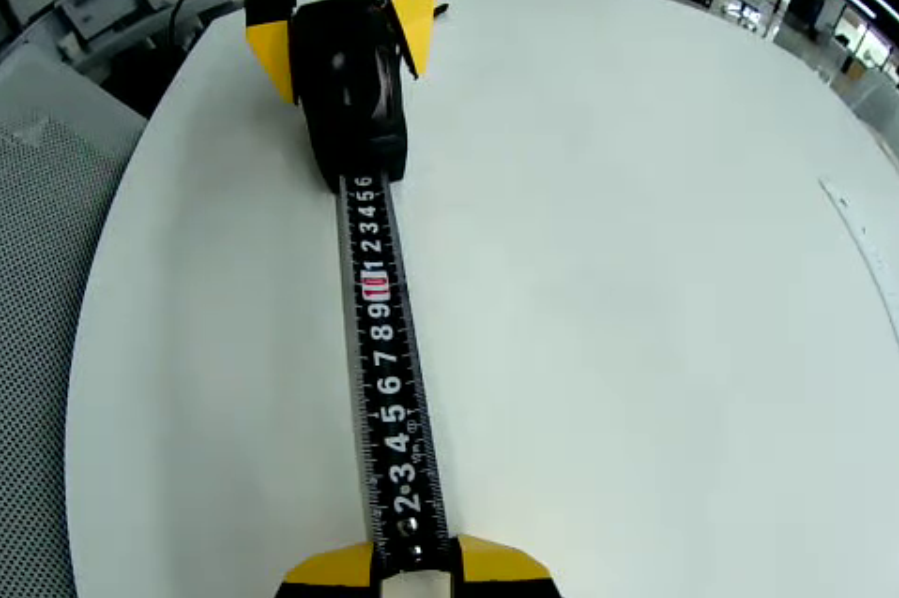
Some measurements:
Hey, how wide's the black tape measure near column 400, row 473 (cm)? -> 2.3
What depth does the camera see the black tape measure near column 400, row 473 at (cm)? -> 12.2
